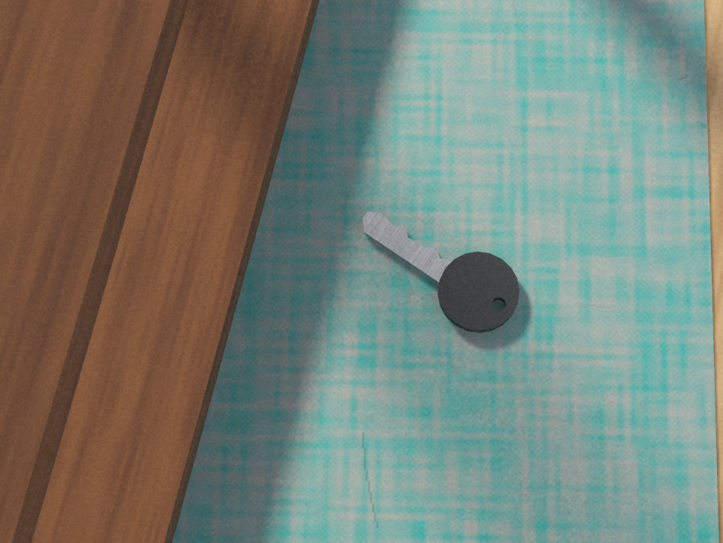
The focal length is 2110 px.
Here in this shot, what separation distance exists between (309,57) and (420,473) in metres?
0.128

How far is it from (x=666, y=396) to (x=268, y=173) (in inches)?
5.11

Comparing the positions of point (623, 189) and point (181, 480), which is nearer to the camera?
point (181, 480)

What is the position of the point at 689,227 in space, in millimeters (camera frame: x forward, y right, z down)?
(612, 95, -13)

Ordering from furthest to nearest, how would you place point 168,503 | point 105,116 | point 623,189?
point 623,189 → point 168,503 → point 105,116

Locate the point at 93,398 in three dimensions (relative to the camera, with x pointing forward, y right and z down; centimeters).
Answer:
(58.0, -7.4, 3.5)

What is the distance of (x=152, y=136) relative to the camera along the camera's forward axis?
60.0cm

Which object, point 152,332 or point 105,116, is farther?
point 152,332

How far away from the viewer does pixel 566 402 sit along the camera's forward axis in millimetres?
598

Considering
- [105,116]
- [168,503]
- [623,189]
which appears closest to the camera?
[105,116]

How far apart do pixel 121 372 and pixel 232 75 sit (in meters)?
0.092

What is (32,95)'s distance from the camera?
38.5cm

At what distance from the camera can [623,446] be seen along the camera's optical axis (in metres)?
0.594

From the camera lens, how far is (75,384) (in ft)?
1.271

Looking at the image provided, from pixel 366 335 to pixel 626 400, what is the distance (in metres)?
0.076

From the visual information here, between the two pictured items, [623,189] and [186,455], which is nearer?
[186,455]

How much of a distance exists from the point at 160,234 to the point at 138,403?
0.049m

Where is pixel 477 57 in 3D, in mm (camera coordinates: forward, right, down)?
(626, 34, -63)

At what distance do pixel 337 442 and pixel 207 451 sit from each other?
0.120 ft

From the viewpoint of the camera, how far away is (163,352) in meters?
0.583

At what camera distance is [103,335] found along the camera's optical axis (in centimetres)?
58.4

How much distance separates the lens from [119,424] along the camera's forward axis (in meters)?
0.578

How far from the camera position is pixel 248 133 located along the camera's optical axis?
23.64 inches
